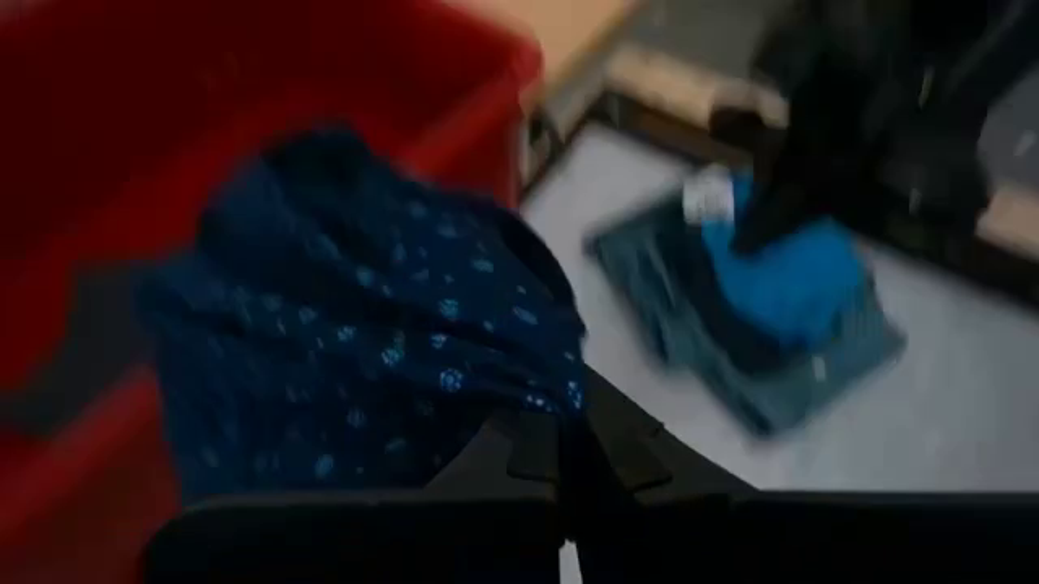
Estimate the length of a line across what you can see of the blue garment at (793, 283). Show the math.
True size ~ 14.7 cm
Edge pixels: (720, 285), (865, 283)
Apparent size = sqrt((865 - 720)**2 + (285 - 283)**2) = 145 px
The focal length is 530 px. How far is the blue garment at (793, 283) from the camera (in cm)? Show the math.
Distance = focal length * true size / apparent size = 530 * 14.7 / 145 = 53.7 cm
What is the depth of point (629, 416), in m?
0.080
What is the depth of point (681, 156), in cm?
72.2
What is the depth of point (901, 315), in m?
0.593
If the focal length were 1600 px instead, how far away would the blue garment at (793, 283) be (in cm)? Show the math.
Distance = focal length * true size / apparent size = 1600 * 14.7 / 145 = 162.2 cm
